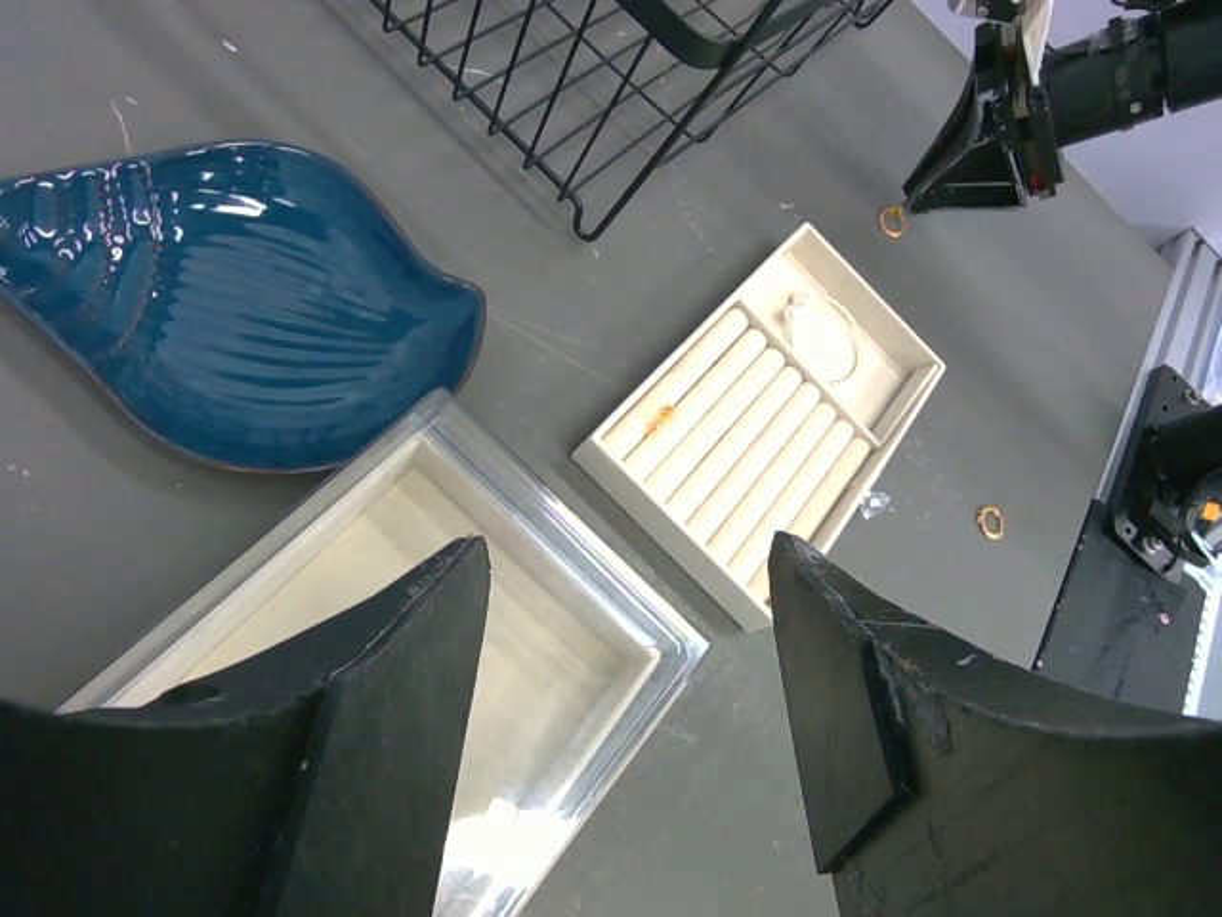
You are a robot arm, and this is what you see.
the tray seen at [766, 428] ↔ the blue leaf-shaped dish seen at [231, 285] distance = 0.28 m.
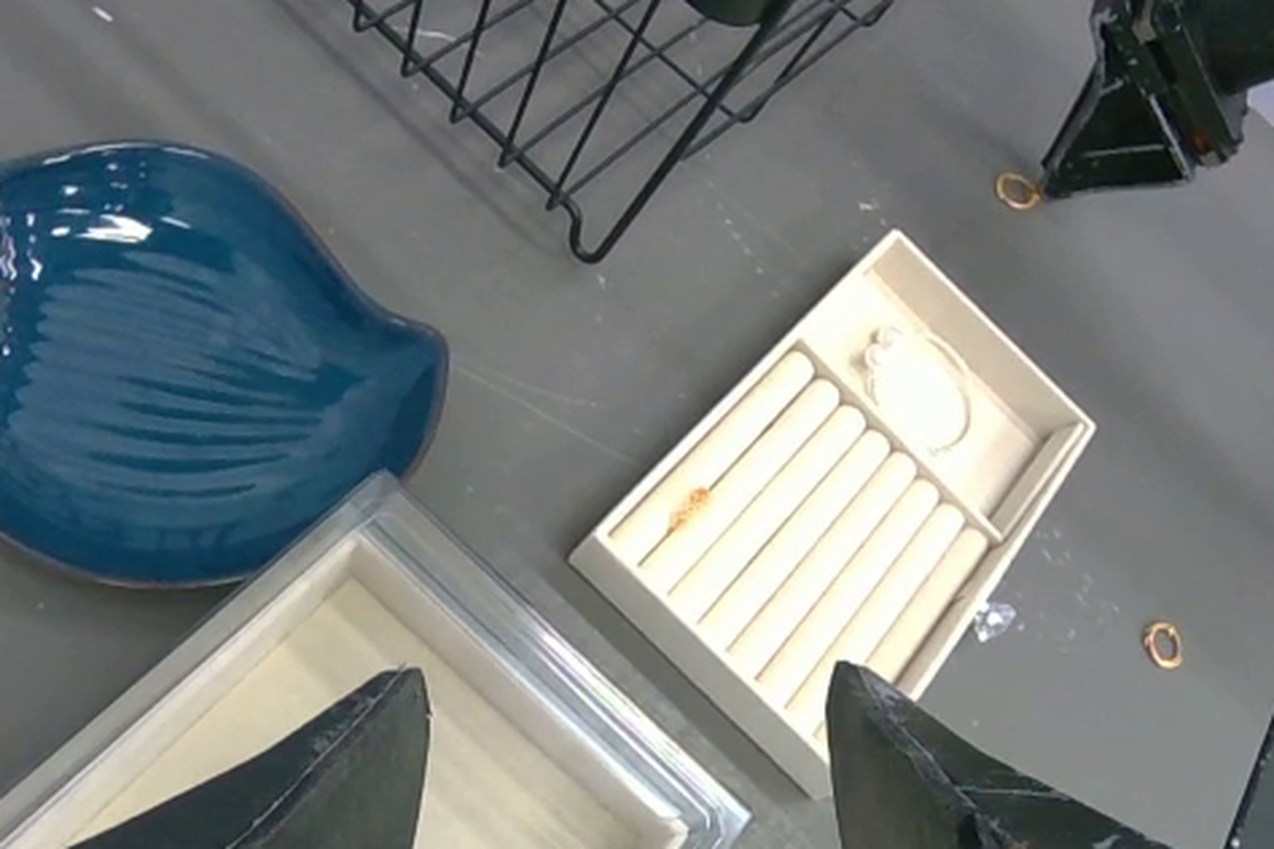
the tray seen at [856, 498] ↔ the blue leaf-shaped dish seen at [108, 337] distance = 0.29 m.
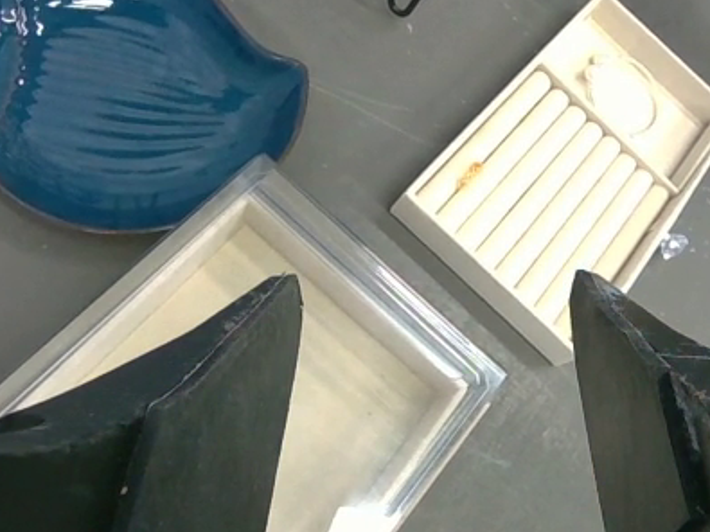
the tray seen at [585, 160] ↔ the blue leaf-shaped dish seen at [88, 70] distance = 0.29 m.
